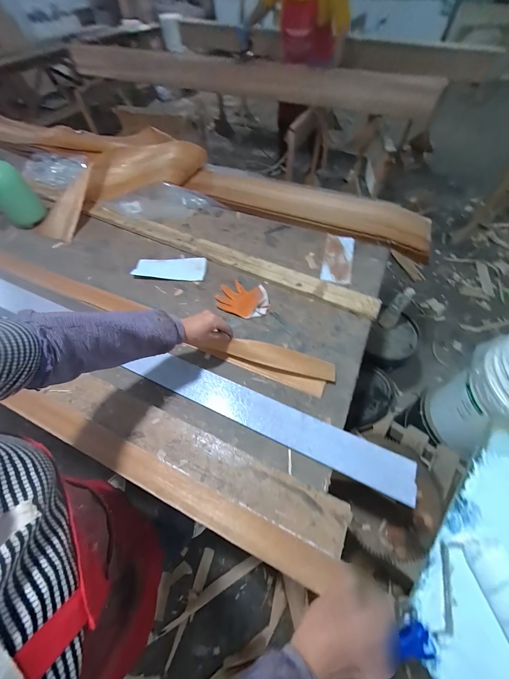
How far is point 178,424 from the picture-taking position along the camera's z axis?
529 millimetres

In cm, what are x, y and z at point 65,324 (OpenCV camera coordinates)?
(-27.4, -2.2, 35.5)

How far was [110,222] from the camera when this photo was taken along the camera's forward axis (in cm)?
101.1

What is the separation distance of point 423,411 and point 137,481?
1.018m

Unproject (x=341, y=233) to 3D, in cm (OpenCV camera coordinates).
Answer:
(32.8, -39.9, 92.1)

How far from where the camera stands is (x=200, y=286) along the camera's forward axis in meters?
0.791

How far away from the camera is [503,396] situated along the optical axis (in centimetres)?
67.0

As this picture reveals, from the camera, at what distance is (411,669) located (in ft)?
2.936

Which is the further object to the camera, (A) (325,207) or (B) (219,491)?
(A) (325,207)

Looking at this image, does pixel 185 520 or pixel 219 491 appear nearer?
pixel 219 491

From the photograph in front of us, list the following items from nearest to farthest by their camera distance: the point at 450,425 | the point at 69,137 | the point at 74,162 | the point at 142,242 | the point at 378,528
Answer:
the point at 378,528
the point at 450,425
the point at 142,242
the point at 74,162
the point at 69,137

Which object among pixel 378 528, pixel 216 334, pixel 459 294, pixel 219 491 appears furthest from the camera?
pixel 459 294

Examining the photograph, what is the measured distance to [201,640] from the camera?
985mm

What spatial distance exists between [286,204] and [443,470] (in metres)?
1.128

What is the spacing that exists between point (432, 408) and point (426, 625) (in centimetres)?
65.9

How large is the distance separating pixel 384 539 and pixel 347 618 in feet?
1.354

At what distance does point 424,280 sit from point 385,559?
6.695 ft

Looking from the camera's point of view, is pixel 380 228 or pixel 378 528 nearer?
pixel 378 528

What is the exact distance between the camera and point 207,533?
1.091 meters

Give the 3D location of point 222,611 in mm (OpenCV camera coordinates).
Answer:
(-137, 1154, 1041)

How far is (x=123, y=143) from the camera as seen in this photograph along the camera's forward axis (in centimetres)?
126.9

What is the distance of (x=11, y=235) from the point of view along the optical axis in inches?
39.66

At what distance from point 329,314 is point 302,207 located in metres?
0.616
